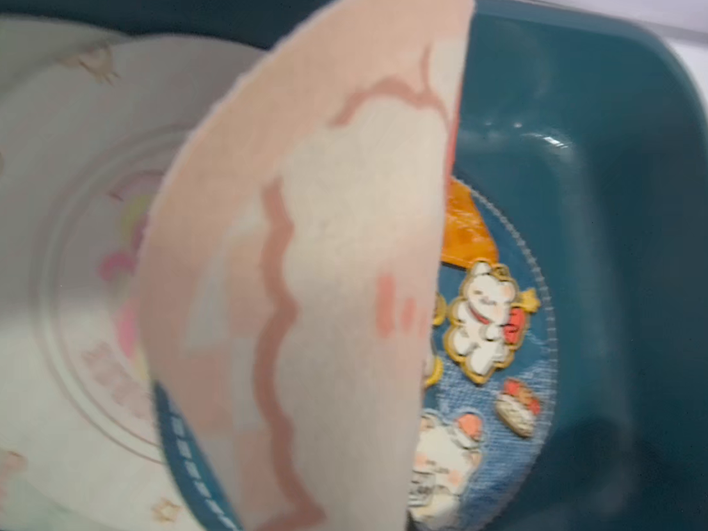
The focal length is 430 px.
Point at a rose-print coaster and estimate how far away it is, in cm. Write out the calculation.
Location: (36, 229)
Edges: (53, 499), (104, 54)
Size in pixels = sqrt((104 - 53)^2 + (499 - 54)^2) = 448 px
Real size: about 13.3 cm
Distance from the camera = focal length * real size / size in pixels = 430 * 13.3 / 448 = 12.8 cm
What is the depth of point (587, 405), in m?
0.25
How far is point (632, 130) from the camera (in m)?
0.23
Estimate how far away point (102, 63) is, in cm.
12.6
